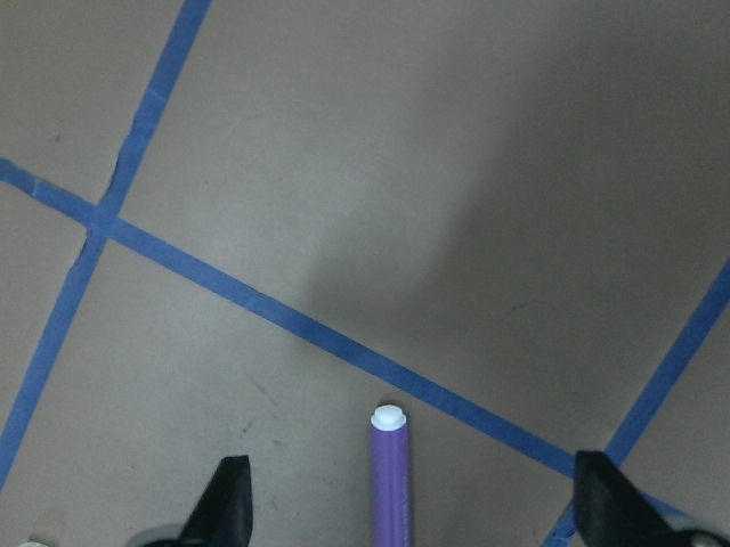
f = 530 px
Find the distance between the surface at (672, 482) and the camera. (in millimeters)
230 mm
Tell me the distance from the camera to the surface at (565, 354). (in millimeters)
222 mm
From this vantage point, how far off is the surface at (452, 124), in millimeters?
209 mm
